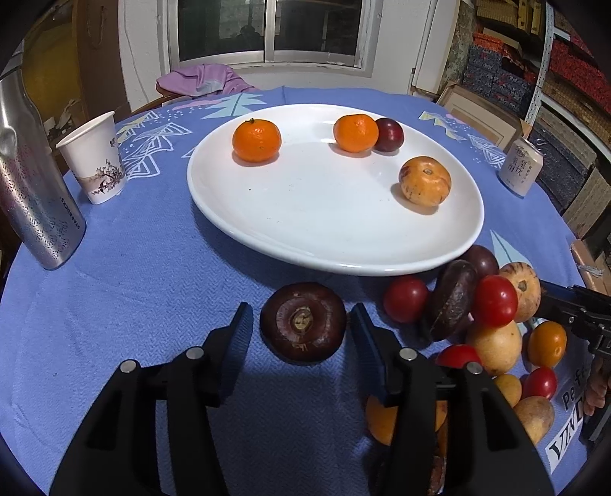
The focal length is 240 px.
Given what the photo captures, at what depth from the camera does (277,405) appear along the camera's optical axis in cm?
9.5

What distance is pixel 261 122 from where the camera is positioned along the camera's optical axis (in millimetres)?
188

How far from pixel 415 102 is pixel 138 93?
1.322 meters

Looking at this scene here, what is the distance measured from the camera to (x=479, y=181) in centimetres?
25.4

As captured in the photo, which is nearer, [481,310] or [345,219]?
[481,310]

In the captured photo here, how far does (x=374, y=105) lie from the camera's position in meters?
0.396

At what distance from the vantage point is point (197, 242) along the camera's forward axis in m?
0.154

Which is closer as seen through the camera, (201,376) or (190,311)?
(201,376)

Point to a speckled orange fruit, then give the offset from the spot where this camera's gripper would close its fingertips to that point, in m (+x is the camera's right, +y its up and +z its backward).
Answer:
(424, 181), offset (0.094, 0.089, -0.026)

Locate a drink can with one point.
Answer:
[519,166]

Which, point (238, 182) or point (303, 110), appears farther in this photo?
point (303, 110)

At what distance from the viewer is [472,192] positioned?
0.163 m

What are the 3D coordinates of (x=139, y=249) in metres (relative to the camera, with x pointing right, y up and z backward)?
(-0.123, 0.001, -0.147)

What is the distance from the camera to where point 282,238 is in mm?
149

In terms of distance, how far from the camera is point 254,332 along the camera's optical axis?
119 mm

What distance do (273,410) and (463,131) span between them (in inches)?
23.61

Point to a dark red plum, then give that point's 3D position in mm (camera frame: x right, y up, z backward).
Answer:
[389, 134], at (94, 126, -218)

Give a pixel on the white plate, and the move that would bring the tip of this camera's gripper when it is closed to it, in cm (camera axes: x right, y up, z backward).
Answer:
[306,244], offset (0.3, 3.9, -1.7)

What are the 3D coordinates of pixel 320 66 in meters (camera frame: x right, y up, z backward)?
(0.103, 1.035, -1.011)

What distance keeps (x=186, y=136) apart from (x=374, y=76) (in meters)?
1.334

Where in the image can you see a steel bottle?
[34, 191]

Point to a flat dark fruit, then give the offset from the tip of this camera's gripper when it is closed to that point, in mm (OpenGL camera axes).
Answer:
[303,322], offset (1, 2, 26)

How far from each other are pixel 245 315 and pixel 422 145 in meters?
0.257
